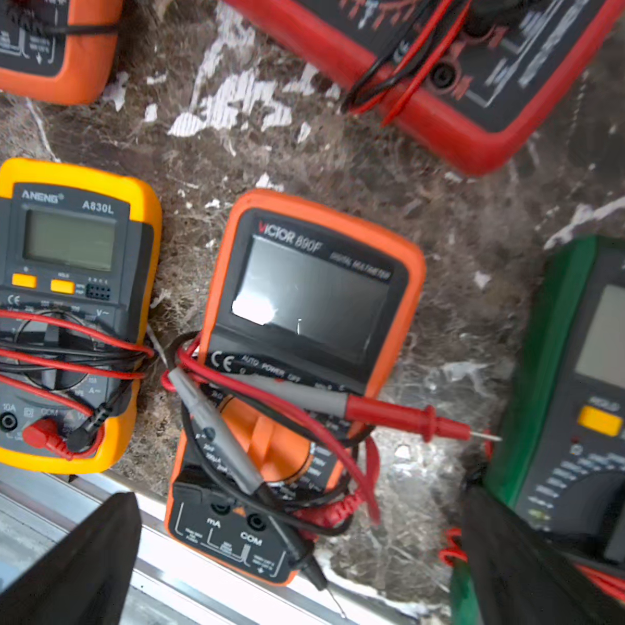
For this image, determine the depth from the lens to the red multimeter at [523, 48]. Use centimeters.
approximately 12.6 cm

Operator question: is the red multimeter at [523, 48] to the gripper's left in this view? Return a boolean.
false

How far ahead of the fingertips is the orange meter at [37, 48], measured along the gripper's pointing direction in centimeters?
approximately 12.9 cm

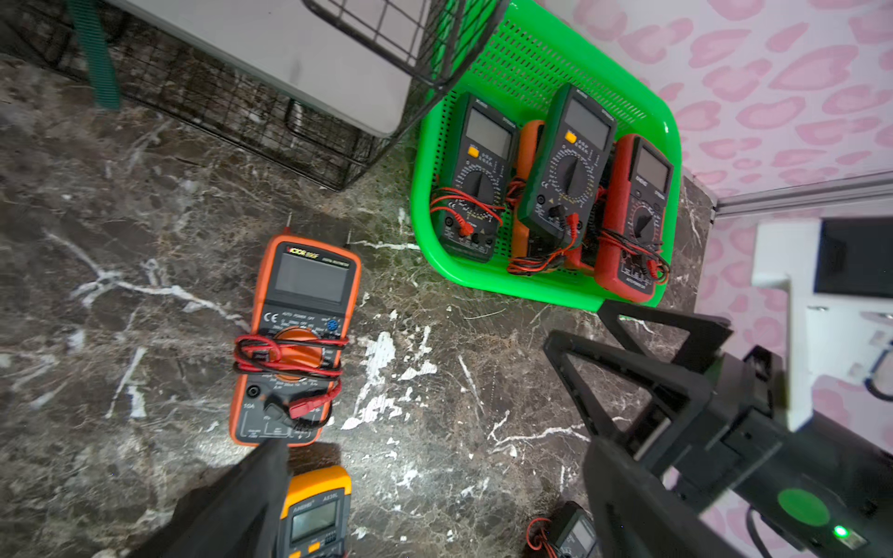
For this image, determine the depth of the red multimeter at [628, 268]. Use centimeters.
approximately 37.2 cm

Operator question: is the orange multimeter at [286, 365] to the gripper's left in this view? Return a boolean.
true

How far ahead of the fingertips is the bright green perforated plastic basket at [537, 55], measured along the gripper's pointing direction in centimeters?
approximately 32.9 cm

